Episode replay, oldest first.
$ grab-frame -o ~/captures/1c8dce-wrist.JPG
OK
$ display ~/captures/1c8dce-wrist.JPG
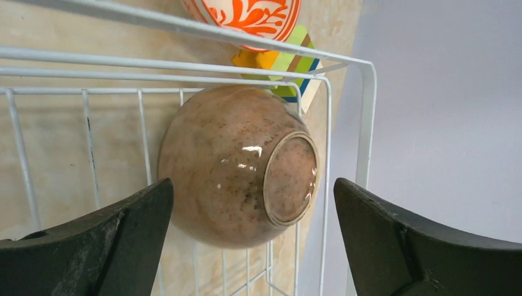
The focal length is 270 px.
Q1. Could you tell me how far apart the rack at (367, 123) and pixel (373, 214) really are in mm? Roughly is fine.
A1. Just about 129 mm.

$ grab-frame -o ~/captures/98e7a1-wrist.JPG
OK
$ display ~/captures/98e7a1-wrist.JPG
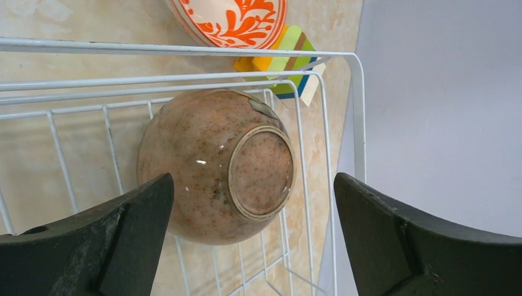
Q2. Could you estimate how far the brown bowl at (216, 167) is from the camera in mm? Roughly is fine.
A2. That's 154 mm.

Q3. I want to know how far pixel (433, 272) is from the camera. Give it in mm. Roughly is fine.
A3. About 66 mm from the camera.

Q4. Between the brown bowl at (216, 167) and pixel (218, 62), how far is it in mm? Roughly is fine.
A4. About 143 mm.

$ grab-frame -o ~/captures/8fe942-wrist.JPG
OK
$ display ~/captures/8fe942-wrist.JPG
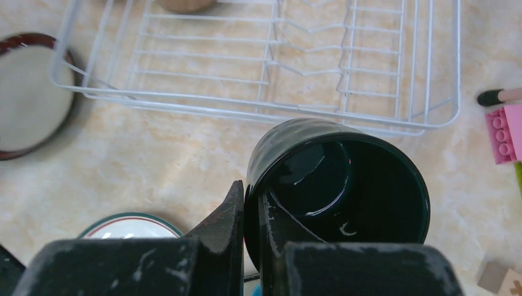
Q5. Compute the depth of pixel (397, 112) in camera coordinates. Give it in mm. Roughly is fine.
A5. Its depth is about 341 mm.

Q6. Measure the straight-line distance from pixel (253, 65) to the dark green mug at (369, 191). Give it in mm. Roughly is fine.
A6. 271 mm

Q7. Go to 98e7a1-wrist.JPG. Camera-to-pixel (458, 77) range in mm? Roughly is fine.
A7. Around 366 mm.

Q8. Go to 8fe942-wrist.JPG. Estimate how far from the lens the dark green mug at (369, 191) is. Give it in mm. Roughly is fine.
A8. I'd estimate 169 mm.

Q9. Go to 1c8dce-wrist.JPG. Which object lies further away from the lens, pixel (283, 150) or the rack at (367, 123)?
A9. It's the rack at (367, 123).

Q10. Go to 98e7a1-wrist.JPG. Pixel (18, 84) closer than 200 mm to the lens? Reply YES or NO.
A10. YES

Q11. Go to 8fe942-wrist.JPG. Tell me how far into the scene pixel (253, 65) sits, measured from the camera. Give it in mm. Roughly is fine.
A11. It's 382 mm away.

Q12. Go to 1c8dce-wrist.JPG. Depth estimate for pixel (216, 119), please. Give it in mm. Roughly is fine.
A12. Close to 155 mm.

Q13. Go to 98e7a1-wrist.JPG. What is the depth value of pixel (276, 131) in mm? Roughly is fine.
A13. Close to 168 mm.

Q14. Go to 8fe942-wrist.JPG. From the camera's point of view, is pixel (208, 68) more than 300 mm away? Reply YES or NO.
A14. YES

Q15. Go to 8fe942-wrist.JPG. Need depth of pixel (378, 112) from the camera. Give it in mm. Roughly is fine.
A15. Its depth is about 347 mm.

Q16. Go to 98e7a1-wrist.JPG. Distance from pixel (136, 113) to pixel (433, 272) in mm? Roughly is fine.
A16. Close to 210 mm.

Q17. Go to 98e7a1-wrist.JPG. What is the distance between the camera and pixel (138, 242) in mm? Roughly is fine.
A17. Somewhere near 105 mm.

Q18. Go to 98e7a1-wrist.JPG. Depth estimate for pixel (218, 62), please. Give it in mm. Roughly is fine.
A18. The camera is 259 mm from pixel (218, 62).

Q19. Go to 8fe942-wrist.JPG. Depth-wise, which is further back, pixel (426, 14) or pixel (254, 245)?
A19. I'd go with pixel (426, 14).

